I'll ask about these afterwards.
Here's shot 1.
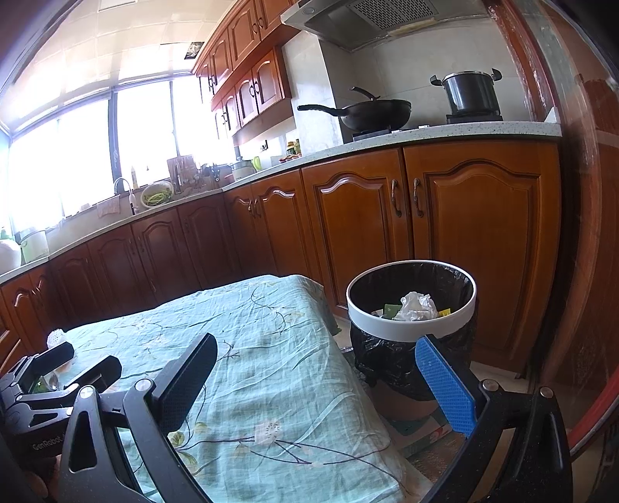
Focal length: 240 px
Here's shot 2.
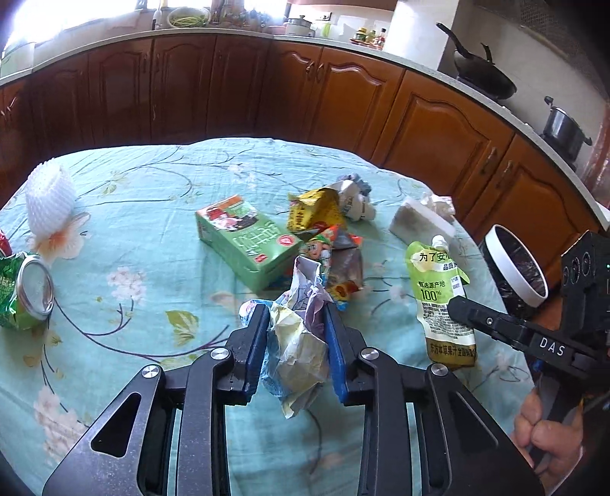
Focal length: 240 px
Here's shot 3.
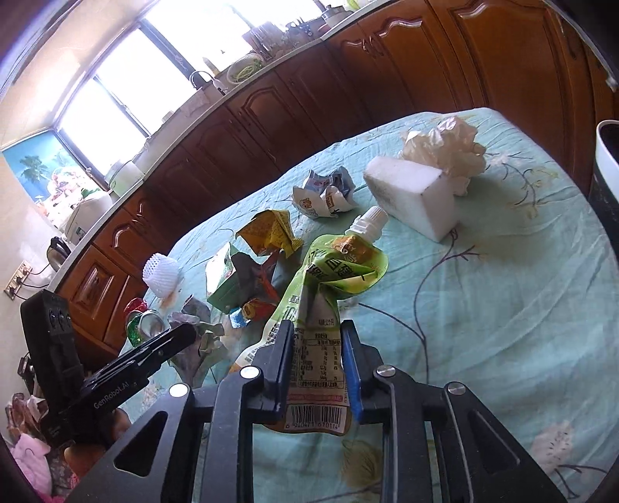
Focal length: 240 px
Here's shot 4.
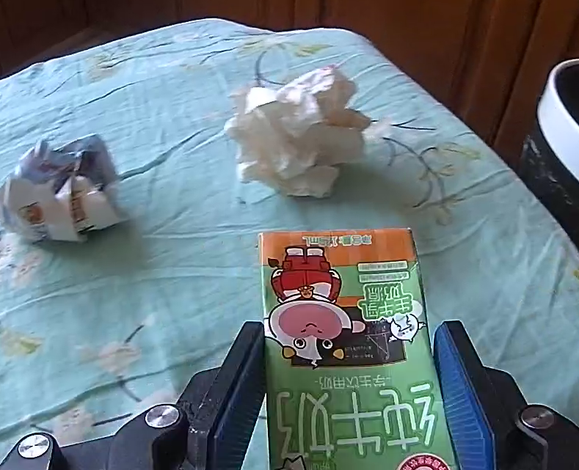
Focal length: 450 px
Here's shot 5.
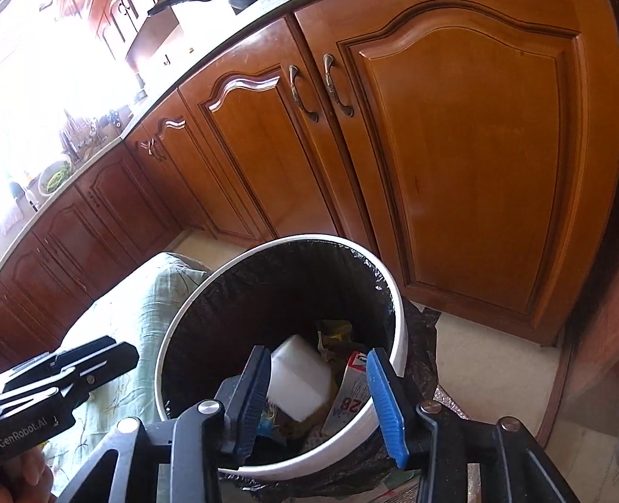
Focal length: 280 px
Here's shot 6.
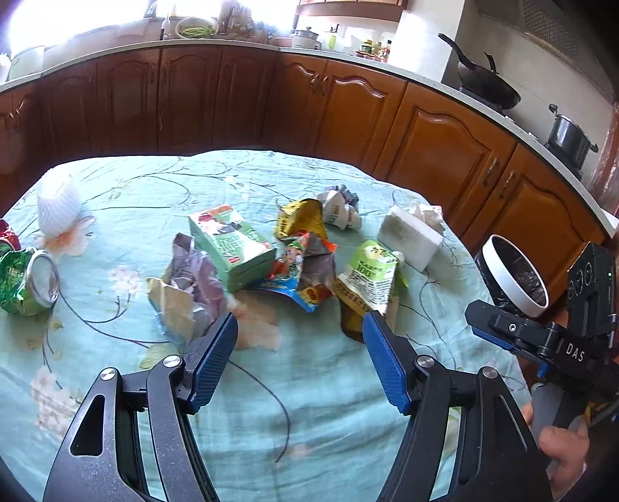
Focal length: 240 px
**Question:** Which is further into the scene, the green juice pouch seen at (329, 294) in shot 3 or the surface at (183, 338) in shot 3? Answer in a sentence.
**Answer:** Comparing the green juice pouch seen at (329, 294) in shot 3 with the surface at (183, 338) in shot 3, the object at greater depth is the surface at (183, 338) in shot 3.

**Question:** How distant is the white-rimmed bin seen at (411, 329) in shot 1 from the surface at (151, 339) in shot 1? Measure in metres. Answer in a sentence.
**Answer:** The 3D distance between the surface at (151, 339) in shot 1 and the white-rimmed bin seen at (411, 329) in shot 1 comes to 0.448 m.

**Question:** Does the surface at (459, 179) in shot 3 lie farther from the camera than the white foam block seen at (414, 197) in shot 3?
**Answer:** yes

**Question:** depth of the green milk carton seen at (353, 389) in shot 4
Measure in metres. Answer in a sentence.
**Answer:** The z-distance from the camera to the green milk carton seen at (353, 389) in shot 4 is 0.107 m.

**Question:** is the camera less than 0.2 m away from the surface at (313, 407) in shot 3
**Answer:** yes

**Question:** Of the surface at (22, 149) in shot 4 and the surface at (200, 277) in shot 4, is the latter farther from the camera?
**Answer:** no

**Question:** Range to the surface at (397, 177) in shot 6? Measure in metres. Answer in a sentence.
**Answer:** The z-distance from the camera to the surface at (397, 177) in shot 6 is 0.861 m.

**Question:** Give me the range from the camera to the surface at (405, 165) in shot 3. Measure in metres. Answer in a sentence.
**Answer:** The distance between the lens and the surface at (405, 165) in shot 3 is 0.157 m.

